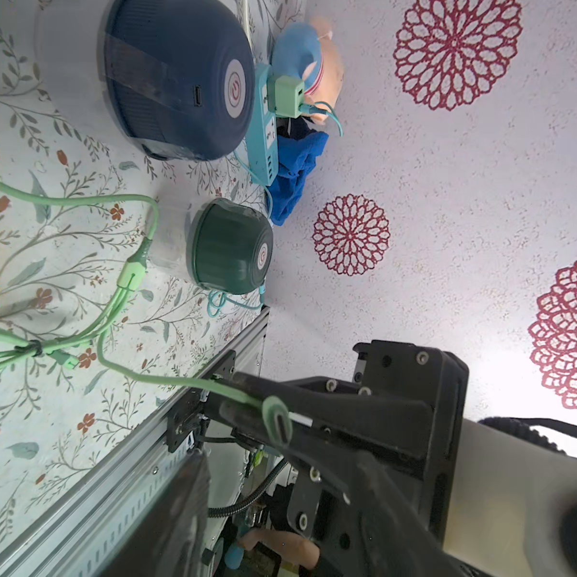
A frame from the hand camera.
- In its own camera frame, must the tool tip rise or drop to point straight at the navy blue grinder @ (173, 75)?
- Up.
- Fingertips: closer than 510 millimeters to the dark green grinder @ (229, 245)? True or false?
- True.
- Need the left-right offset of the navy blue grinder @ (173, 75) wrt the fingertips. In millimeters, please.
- 58 millimeters to the left.
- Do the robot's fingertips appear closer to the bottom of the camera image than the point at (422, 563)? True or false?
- False.
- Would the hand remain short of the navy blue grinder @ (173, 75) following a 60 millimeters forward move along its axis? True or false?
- True.
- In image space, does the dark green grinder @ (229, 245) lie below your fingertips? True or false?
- False.
